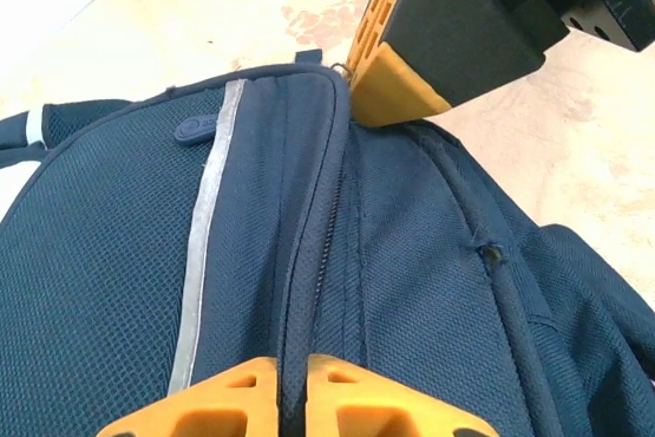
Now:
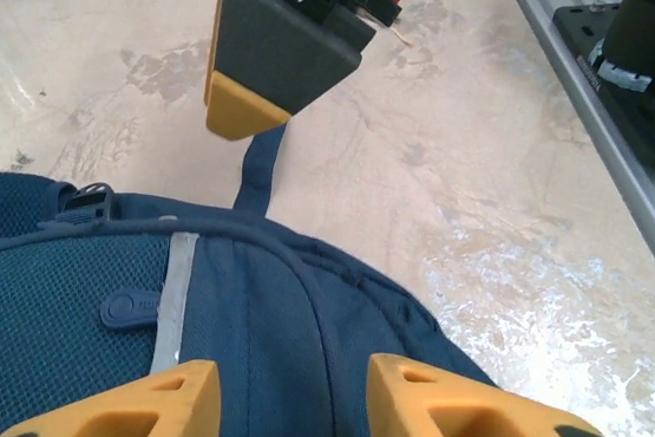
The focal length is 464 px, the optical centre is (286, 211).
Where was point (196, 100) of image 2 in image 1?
[349, 51]
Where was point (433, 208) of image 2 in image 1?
[598, 163]
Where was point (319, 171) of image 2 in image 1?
[470, 120]
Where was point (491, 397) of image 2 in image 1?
on the gripper
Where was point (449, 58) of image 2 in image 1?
hidden
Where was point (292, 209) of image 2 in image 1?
hidden
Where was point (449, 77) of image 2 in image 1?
hidden
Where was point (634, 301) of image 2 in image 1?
out of view
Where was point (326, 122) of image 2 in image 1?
hidden
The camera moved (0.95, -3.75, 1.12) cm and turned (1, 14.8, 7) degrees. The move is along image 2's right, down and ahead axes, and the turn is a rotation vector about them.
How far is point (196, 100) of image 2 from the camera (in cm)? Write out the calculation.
Same point in image 1: (349, 51)
Lens distortion: small
With the camera's turn undone = (349, 51) rotated by (-1, -14.8, -7) degrees = (209, 60)
Disparity in y = 60 - 100 = -40 px
Pixels from centre = 60 - 211 = -151 px
Depth = (focal length · move down - pixels from centre · move ahead) / disparity = (464 · (-3.75) - (-151) · 1.12) / (-40) = (-1740 - (-169.12)) / (-40) = -1570.88 / (-40) = 39.3 cm
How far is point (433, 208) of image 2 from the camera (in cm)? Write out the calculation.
Same point in image 1: (598, 163)
Lens distortion: small
With the camera's turn undone = (598, 163) rotated by (-1, -14.8, -7) degrees = (440, 150)
Disparity in y = 150 - 208 = -58 px
Pixels from centre = 150 - 211 = -61 px
Depth = (focal length · move down - pixels from centre · move ahead) / disparity = (464 · (-3.75) - (-61) · 1.12) / (-58) = (-1740 - (-68.32)) / (-58) = -1671.68 / (-58) = 28.8 cm
